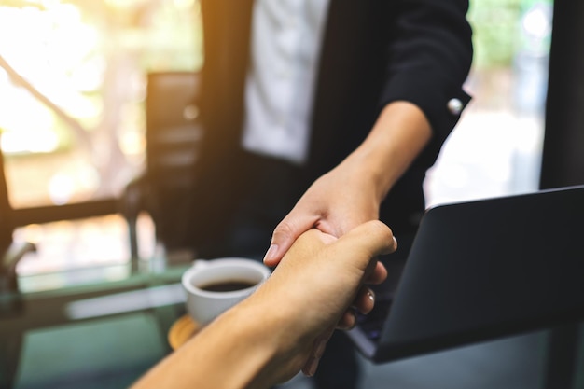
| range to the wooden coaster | 91.4 centimetres |
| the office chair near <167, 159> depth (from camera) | 191.6 centimetres |
